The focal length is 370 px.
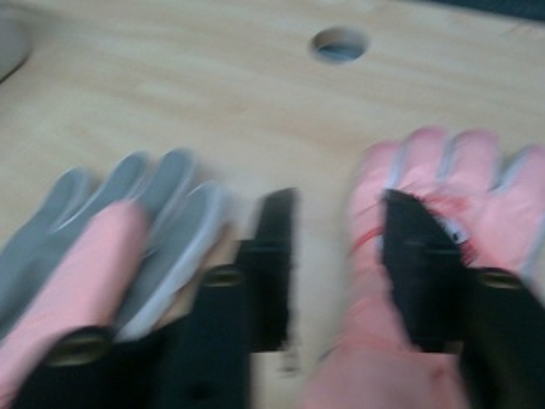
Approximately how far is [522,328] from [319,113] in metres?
0.241

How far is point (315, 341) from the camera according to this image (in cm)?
19.6

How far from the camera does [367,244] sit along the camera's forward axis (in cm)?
18.4

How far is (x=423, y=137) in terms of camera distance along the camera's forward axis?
0.727ft

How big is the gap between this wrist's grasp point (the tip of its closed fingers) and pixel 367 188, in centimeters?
9.5

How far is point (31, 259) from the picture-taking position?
0.204m

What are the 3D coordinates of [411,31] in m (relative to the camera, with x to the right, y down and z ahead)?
(0.123, -0.153, 0.317)

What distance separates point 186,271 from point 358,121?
0.531ft

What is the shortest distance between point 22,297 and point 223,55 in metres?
0.236

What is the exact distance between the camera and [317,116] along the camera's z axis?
278mm

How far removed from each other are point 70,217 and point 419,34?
1.002ft

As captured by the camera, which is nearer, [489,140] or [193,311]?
[193,311]

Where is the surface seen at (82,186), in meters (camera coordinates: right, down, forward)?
(-0.120, -0.011, 0.244)

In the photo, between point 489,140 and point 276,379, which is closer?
point 276,379

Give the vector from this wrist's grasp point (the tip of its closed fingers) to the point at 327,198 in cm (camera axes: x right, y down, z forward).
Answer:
(1.9, -1.2, 12.9)

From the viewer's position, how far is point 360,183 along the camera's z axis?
0.678 feet

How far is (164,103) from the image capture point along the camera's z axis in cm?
30.4

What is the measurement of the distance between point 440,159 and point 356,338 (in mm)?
110

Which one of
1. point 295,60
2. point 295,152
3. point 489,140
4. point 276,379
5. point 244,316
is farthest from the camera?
point 295,60

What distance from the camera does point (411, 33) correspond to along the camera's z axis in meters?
0.316

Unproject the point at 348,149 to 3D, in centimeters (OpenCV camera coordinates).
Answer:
(5.4, -3.9, 25.9)

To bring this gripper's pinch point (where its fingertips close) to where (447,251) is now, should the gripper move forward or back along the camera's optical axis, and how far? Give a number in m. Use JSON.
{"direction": "back", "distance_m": 0.039}

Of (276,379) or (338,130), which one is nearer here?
(276,379)

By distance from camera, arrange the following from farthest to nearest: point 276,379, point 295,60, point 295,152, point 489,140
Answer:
point 295,60 → point 295,152 → point 489,140 → point 276,379

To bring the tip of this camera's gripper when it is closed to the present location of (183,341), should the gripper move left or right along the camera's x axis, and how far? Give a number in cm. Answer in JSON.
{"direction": "left", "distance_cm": 3.2}

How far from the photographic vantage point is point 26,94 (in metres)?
0.328

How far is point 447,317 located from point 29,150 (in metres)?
0.316
